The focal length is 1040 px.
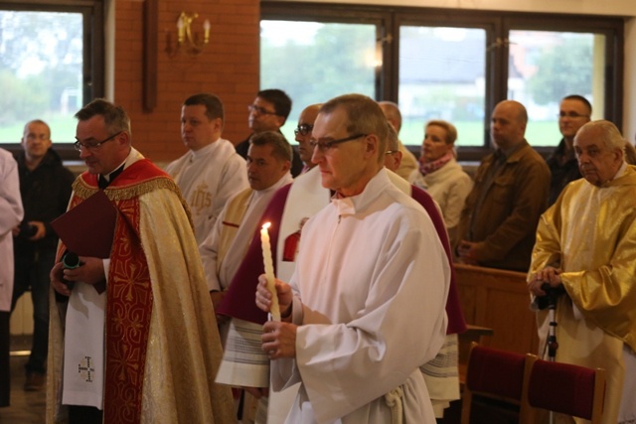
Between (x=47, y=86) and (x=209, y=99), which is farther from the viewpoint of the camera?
(x=47, y=86)

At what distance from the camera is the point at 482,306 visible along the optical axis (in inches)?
255

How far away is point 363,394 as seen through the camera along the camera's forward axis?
283 centimetres

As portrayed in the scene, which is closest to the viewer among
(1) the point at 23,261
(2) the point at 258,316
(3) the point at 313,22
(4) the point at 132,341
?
(2) the point at 258,316

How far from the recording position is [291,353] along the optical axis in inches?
111

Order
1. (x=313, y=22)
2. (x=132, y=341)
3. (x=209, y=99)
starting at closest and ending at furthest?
(x=132, y=341)
(x=209, y=99)
(x=313, y=22)

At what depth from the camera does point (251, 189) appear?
5.36 meters

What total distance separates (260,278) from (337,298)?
27 centimetres

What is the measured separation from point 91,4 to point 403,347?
687 centimetres

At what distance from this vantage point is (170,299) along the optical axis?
15.6 feet

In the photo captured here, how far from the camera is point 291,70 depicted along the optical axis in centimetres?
959

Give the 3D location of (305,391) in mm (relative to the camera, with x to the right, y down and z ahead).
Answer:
(-36, 515, 2986)

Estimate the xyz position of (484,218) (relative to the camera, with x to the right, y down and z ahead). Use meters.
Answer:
(1.11, 0.05, 6.95)

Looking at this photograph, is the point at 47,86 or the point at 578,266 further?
the point at 47,86

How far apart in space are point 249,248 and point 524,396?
1.47 meters

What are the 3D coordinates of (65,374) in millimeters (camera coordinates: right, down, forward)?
(-1167, 752, 4809)

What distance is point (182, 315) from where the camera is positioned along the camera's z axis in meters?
4.76

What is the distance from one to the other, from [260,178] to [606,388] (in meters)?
2.02

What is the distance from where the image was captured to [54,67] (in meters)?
9.02

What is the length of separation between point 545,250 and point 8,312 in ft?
10.9

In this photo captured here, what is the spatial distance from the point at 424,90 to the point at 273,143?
5150 mm

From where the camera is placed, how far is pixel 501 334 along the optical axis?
20.9 feet

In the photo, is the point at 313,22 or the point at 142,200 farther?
the point at 313,22
